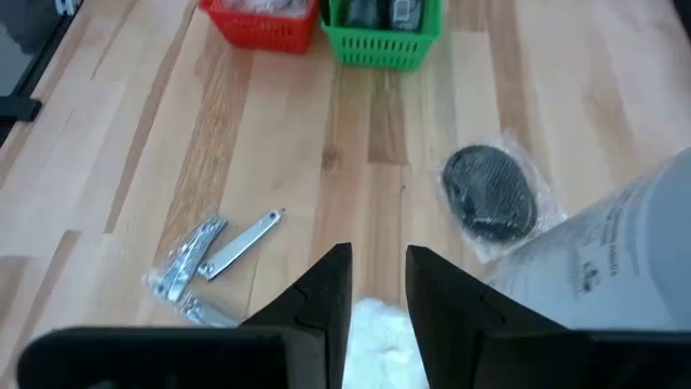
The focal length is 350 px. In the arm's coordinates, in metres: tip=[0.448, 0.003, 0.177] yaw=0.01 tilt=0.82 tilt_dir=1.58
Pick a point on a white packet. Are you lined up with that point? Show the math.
White packet: at (377, 331)
Spot straight below the gripper: (361, 321)
Gap right in the image ≈ 0.012 m
Gap up in the image ≈ -0.007 m
Image right, in the arm's axes = (cos(yaw), sin(yaw)) = (cos(0.01), sin(0.01)) = (1.000, 0.010)
Image up, in the arm's axes = (-sin(yaw), cos(yaw)) = (-0.010, 1.000)
Move = gap right × image right + gap up × image up = 0.012 × (1.000, 0.010) + (-0.007) × (-0.010, 1.000) = (0.012, -0.007) m
Goal = tip + move = (0.448, 0.003) + (0.012, -0.007) = (0.460, -0.004) m
Distance to move = √(0.012² + (-0.007)²) = 0.014 m
Lined up (within 0.02 m)? 0.014 < 0.02, so yes
